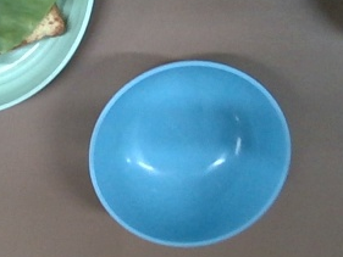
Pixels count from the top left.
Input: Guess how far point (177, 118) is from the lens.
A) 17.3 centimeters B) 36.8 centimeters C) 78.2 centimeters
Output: B)
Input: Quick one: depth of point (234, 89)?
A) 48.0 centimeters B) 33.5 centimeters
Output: B)
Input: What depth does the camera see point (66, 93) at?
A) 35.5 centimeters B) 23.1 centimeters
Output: A)
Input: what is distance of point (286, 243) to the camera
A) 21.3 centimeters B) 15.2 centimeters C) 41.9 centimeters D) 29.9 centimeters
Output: C)
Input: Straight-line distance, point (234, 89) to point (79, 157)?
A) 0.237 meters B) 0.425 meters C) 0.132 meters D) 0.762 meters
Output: C)
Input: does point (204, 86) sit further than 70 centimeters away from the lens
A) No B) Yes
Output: A)
